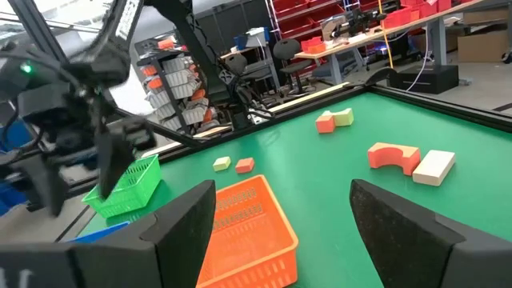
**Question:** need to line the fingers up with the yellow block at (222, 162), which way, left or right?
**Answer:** Left

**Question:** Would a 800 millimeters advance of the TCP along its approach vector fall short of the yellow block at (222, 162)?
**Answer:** No

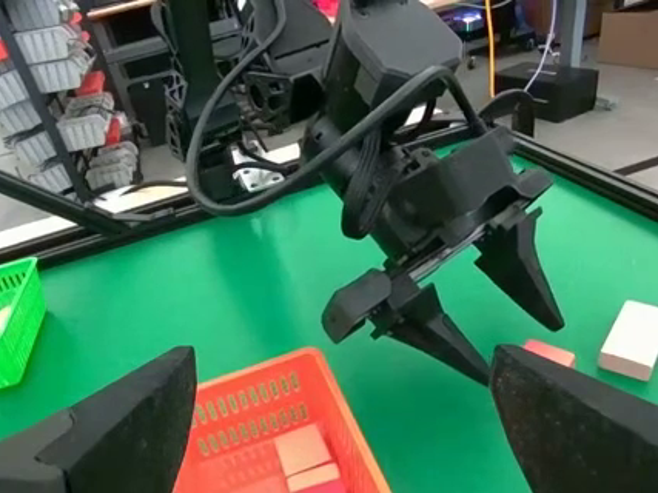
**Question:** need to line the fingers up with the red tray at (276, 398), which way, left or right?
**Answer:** Left

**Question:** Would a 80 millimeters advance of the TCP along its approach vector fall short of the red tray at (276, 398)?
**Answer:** Yes

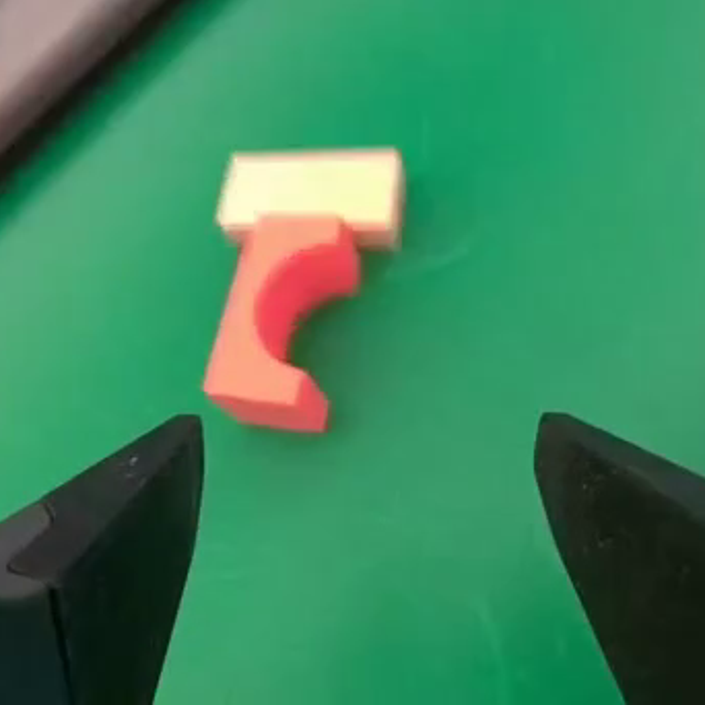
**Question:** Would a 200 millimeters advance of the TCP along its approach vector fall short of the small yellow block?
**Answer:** No

